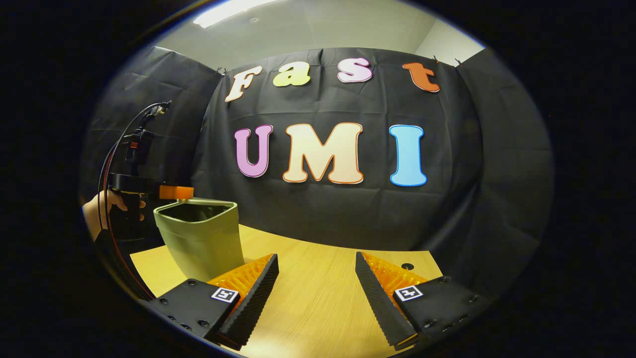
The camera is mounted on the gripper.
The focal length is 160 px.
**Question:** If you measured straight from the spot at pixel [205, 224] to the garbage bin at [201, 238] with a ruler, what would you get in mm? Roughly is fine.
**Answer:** 41 mm

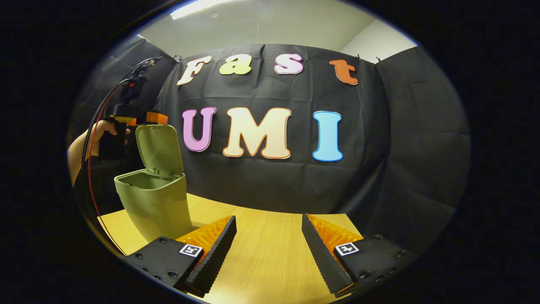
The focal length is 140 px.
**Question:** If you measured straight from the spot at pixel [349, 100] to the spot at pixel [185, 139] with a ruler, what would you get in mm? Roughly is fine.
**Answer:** 1095 mm

